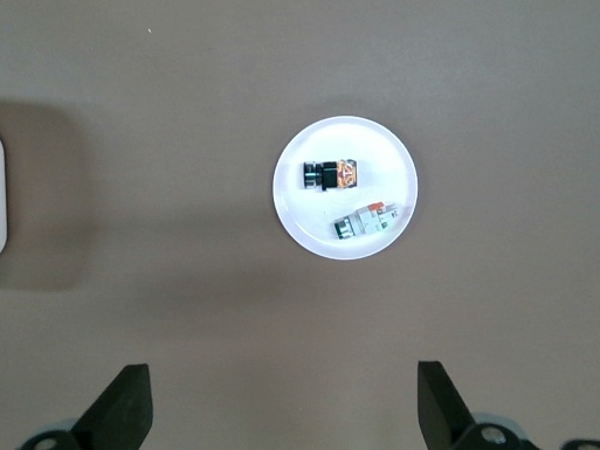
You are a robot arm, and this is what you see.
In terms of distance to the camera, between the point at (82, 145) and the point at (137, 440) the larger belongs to the point at (82, 145).
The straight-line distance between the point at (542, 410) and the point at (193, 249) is 0.539 m.
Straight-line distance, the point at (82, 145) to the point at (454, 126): 0.487 m.
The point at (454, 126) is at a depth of 0.569 m.
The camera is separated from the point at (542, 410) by 0.636 m.
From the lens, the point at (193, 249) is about 0.619 m away.
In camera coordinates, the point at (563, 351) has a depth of 0.618 m.
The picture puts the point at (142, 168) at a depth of 0.603 m.
